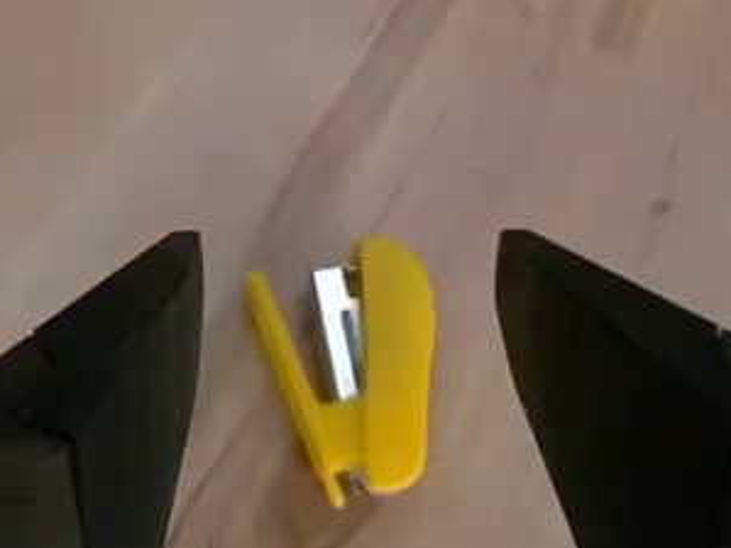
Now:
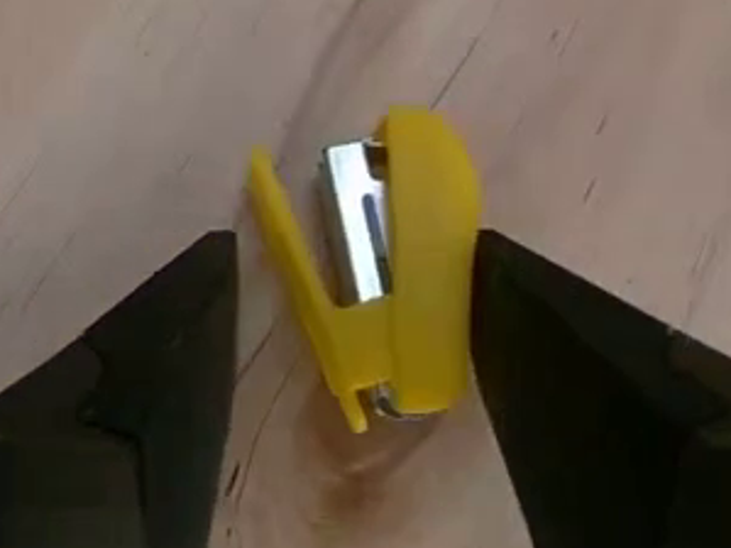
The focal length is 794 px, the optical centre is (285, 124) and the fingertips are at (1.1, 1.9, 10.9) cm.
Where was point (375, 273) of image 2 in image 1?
[351, 376]
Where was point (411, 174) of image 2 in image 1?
[379, 290]
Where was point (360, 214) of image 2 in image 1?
[339, 326]
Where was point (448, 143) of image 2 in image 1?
[408, 263]
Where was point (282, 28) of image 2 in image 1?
[246, 168]
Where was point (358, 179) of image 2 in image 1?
[337, 298]
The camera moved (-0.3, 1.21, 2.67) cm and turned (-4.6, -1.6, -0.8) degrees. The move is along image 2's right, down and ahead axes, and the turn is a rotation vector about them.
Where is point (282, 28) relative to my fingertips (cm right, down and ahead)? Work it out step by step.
Same point in image 1: (246, 168)
Lens distortion: small
Corrected for the turn = (246, 168) rotated by (4.6, 1.6, 0.8) degrees = (268, 104)
Parallax in y = 104 - 28 = 76 px
Pixels from centre = 104 - 124 = -20 px
Depth = (focal length * move down - pixels from centre * move ahead) / parallax = (794 * 1.21 - (-20) * 2.67) / 76 = (960.74 - (-53.4)) / 76 = 1014.14 / 76 = 13.3 cm
Right of the camera = (x - centre x) * depth / focal length = (282 - 285) * 13.3 / 794 = -0.1 cm
Down from the camera = (y - centre y) * depth / focal length = (28 - 124) * 13.3 / 794 = -1.6 cm
From the fingertips = (right, down, depth) - fingertips = (-0.1, -1.6, 13.3) - (1.1, 1.9, 10.9) = (-1.2, -3.5, 2.4) cm
Is that point where the fingertips would close? no
